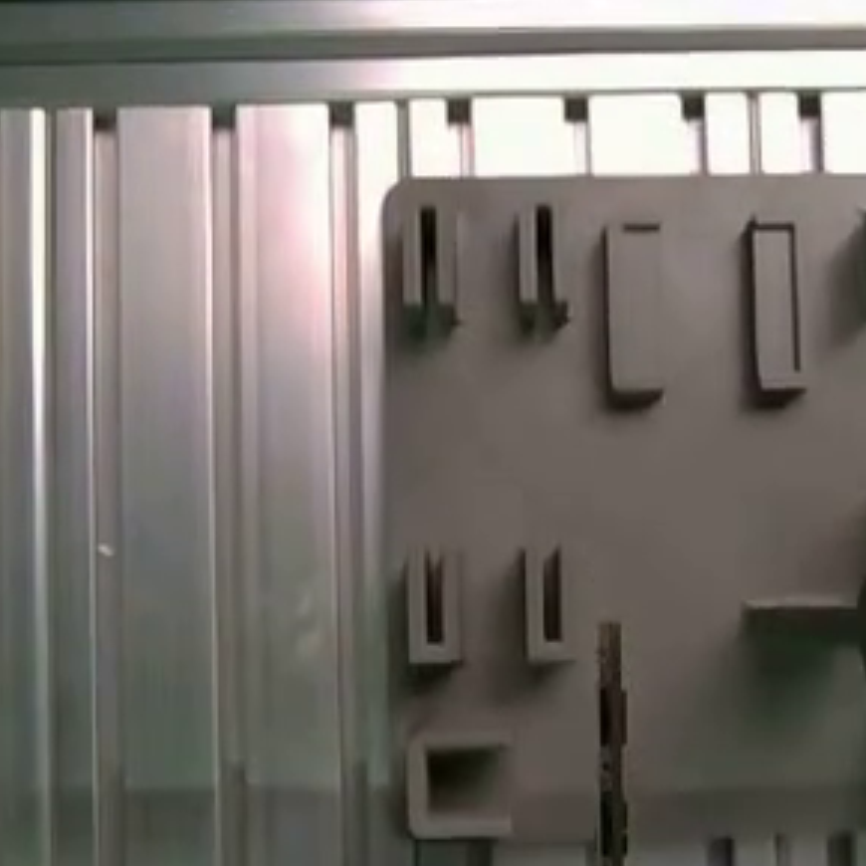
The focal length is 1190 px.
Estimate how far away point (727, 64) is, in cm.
39.9
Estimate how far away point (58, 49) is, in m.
0.395
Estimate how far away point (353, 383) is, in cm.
39.0
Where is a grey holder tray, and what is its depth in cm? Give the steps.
Pixel: (703, 410)
Edges: (709, 180), (717, 834)
Span in pixels = sqrt((717 - 709)^2 + (834 - 180)^2) = 654 px
True span ≈ 21.5 cm
Depth = focal length * true span / span in pixels = 1190 * 21.5 / 654 = 39.1 cm
